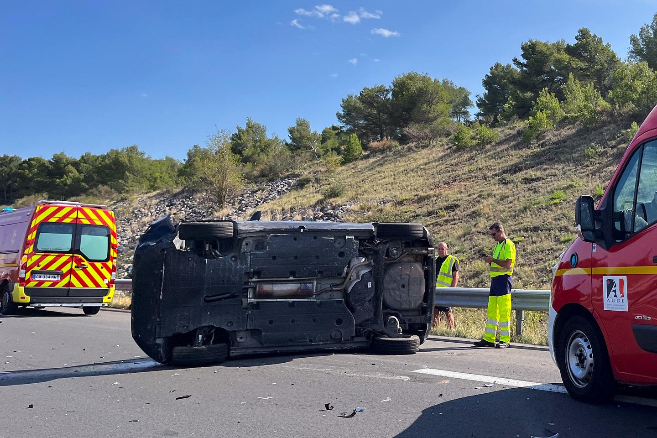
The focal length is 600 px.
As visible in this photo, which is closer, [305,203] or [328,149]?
[305,203]

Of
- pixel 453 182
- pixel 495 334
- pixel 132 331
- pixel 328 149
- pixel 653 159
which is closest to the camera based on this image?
pixel 653 159

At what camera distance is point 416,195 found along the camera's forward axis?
30.9 metres

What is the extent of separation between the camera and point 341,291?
6957 mm

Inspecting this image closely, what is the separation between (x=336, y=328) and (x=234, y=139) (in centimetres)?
5519

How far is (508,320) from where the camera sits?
8094 millimetres

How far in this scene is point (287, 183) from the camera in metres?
46.6

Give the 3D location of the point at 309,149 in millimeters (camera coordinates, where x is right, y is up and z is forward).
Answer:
(-1930, 6880, 59438)

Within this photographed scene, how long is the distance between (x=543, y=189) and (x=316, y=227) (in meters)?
21.3

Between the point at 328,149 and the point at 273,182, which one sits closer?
the point at 273,182

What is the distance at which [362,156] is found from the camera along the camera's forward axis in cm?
4838

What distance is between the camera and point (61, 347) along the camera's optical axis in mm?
8547

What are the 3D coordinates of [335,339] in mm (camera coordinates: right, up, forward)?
(82, -1399, 6949)

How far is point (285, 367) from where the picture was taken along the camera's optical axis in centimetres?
647

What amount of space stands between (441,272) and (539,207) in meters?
14.1

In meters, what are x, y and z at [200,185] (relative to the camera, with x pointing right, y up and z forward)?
(-9.95, 2.61, 46.44)

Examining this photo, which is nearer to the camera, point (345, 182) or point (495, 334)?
point (495, 334)

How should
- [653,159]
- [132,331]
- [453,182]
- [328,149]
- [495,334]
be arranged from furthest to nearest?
1. [328,149]
2. [453,182]
3. [495,334]
4. [132,331]
5. [653,159]

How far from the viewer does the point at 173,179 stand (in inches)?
2414

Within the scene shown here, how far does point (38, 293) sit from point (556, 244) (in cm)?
1468

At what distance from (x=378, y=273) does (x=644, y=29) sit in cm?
4492

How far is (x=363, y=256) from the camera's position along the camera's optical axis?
23.3 feet

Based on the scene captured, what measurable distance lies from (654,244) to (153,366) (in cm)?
525
